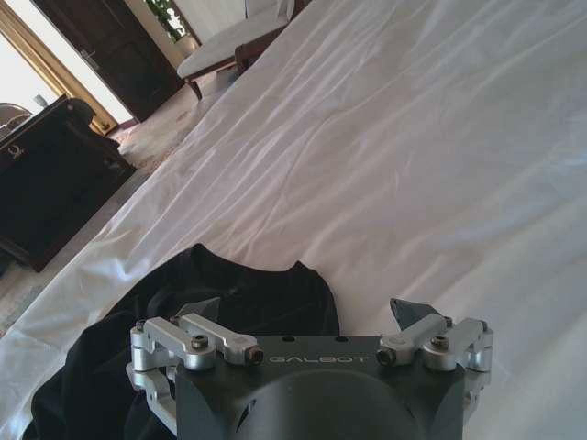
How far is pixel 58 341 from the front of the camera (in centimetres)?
57.4

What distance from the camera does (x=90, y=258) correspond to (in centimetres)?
66.5

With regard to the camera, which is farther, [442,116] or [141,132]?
[141,132]

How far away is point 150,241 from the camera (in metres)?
0.646

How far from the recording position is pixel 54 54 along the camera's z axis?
14.126ft

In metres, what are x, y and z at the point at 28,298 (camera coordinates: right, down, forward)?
(-1.766, 0.507, 2.417)

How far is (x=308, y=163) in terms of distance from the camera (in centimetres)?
54.2

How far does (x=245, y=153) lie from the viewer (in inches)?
27.52

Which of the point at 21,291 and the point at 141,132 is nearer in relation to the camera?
the point at 21,291

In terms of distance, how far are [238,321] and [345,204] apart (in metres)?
0.187

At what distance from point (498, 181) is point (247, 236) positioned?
311 mm

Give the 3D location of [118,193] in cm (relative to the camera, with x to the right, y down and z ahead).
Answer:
(-146.9, -25.8, 308.5)

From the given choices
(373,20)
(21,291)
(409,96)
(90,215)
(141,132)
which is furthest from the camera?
(141,132)

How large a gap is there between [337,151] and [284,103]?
302mm

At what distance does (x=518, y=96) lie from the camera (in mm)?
417

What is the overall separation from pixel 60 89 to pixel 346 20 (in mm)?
4825

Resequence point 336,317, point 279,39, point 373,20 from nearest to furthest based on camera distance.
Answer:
point 336,317 < point 373,20 < point 279,39

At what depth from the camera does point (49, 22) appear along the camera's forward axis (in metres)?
3.862

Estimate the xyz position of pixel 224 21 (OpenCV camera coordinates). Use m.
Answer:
(-0.699, -2.184, 3.841)

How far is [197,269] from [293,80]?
565 mm

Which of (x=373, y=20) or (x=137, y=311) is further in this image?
(x=373, y=20)

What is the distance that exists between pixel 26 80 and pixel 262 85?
16.241 feet

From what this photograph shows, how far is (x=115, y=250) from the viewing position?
0.659m
